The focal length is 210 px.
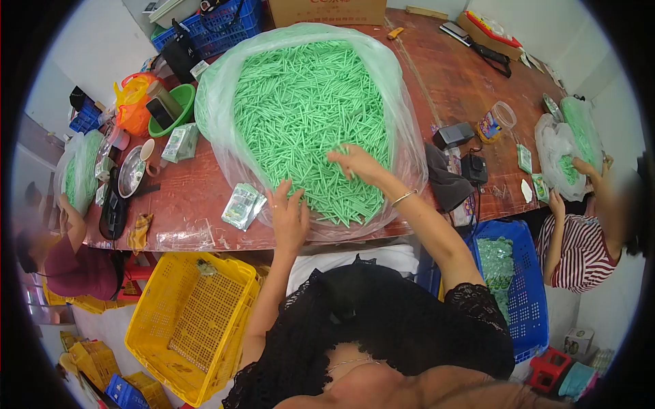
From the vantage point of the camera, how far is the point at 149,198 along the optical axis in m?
0.543

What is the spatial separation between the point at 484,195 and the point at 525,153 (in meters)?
0.341

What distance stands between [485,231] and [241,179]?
930 mm

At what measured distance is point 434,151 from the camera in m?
0.467

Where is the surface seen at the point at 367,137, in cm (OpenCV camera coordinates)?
(8.8, -17.1, 50.4)

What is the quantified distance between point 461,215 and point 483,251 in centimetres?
42.5

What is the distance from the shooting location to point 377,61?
0.432 meters

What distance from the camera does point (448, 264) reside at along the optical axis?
0.325 metres

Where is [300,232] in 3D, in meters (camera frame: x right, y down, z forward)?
(-0.067, 0.055, 0.429)

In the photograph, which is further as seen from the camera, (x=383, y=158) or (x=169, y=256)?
(x=169, y=256)

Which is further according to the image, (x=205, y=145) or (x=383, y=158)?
(x=205, y=145)

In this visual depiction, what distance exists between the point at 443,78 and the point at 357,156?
568 millimetres

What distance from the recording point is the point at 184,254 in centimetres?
73.7

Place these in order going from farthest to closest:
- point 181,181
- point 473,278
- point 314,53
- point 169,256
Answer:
point 169,256 > point 181,181 > point 314,53 > point 473,278

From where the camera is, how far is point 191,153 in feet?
1.812

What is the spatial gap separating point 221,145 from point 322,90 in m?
0.310

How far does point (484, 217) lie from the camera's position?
1.640 feet

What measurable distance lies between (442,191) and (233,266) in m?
0.707

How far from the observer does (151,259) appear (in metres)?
1.050

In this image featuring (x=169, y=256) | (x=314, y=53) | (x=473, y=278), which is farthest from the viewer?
(x=169, y=256)

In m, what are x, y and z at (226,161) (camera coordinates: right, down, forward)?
(-0.271, -0.112, 0.479)

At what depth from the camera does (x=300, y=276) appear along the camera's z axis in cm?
56.1
